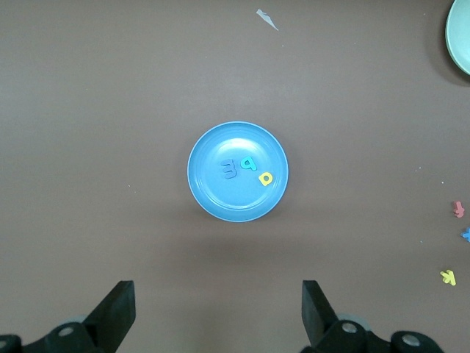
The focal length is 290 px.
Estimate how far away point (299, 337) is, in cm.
61.8
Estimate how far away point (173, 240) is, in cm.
60.1
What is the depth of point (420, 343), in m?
0.09
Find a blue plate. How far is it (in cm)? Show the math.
Location: (235, 202)
Endpoints: (186, 172), (288, 172)
Apparent size = 288 - 186 = 102 px
Physical size ≈ 19.8 cm
Depth = focal length * physical size / apparent size = 290 * 19.8 / 102 = 56.3 cm
